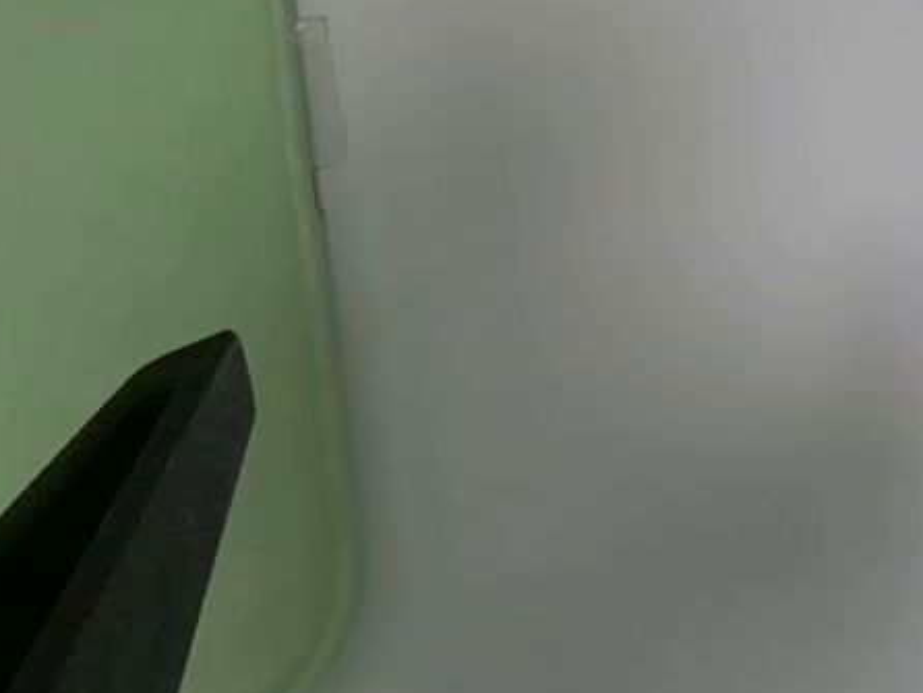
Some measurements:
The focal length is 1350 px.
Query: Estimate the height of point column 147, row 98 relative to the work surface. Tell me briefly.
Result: It's 0.0 cm up.
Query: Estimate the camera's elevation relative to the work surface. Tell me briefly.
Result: It's 24.4 cm up.
